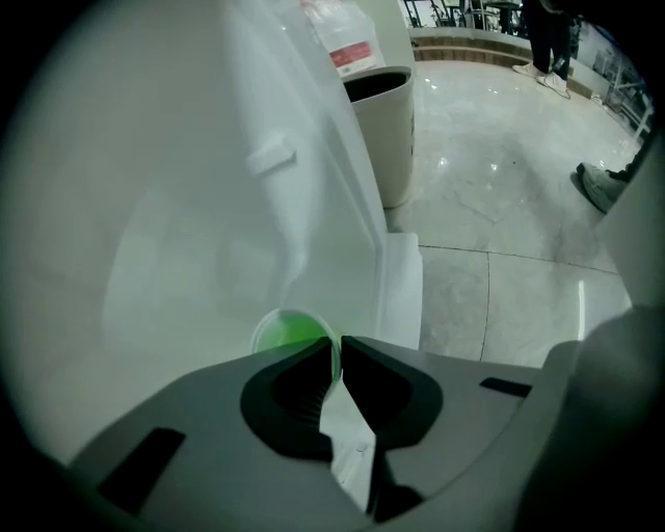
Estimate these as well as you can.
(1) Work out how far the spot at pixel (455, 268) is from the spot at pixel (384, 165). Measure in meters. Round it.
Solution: 0.20 m.
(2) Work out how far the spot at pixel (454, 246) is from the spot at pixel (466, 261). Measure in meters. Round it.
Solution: 0.03 m.
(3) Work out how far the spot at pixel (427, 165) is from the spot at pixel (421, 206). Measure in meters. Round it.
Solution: 0.12 m.
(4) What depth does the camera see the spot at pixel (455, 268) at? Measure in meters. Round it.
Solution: 0.22 m.
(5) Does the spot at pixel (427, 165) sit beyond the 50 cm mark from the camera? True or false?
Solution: False.
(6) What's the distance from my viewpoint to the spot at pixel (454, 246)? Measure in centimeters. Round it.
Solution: 23 cm.
